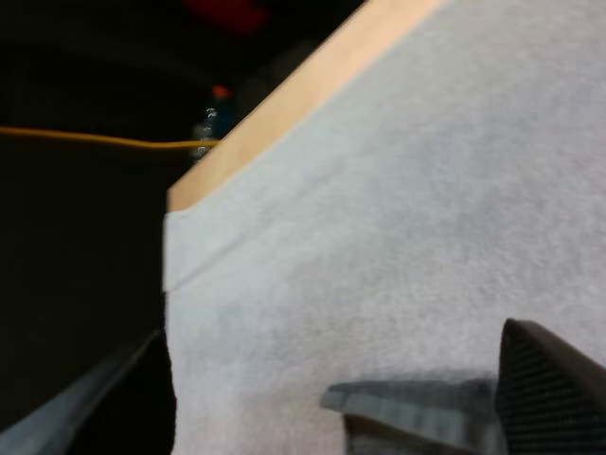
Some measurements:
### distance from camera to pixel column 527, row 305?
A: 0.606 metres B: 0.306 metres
B

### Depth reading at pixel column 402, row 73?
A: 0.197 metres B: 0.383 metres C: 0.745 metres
B

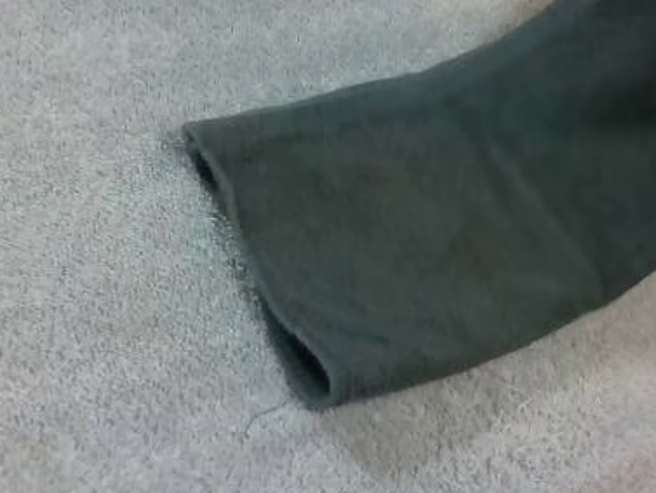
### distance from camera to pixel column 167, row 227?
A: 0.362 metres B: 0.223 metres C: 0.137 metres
A

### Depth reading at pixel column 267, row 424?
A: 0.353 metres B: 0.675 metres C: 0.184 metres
A

